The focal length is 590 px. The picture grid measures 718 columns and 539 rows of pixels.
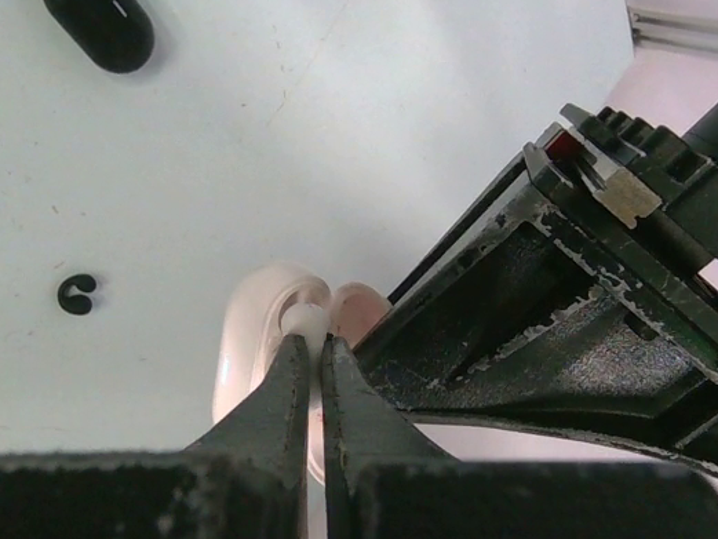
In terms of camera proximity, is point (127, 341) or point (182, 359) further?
point (182, 359)

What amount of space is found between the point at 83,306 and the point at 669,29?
2.415 ft

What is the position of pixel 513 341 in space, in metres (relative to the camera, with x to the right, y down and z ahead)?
(0.034, 0.016, 0.136)

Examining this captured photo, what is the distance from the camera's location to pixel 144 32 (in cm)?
31.8

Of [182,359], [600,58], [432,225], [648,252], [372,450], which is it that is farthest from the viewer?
[600,58]

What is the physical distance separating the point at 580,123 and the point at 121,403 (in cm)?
41.0

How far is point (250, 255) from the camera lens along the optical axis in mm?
468

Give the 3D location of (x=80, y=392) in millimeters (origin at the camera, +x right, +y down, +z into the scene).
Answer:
(-201, 89, 413)

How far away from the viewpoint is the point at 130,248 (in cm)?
39.0

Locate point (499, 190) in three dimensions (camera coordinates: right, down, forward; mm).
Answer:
(37, -21, 161)

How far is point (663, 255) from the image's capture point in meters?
0.116

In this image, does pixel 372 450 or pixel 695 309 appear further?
pixel 695 309

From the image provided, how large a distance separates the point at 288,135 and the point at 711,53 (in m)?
0.567

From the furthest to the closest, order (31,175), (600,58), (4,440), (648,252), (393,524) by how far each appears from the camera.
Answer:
(600,58) → (4,440) → (31,175) → (648,252) → (393,524)

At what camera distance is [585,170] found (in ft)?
0.409

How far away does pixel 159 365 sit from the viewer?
45.3 cm

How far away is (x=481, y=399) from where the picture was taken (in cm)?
14.7

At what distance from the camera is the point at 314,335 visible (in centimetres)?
14.6

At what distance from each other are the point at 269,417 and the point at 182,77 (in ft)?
1.066

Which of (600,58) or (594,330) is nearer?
(594,330)

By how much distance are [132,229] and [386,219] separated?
25.3cm

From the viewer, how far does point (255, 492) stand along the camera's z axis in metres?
0.041

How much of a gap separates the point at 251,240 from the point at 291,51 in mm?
143
